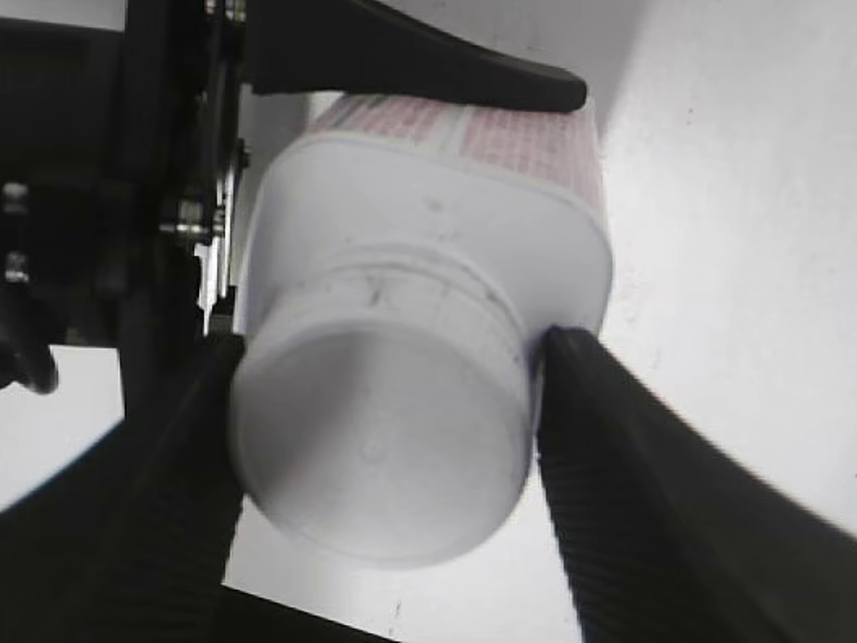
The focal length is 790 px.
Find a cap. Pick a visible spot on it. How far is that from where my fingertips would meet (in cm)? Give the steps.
Where the fingertips would meet: at (398, 391), depth ≈ 12.1 cm
Cap: at (378, 433), depth ≈ 9.5 cm
Forward = object depth - fingertip depth = 9.5 - 12.1 = -2.6 cm
Right of the fingertips ≈ -0.2 cm
Down from the fingertips ≈ -0.1 cm
Distance = √(forward² + right² + down²) = √((-2.6)² + (-0.2)² + (-0.1)²) = 2.6 cm
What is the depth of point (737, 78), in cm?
18.7
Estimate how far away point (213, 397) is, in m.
0.10
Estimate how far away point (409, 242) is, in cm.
10.8
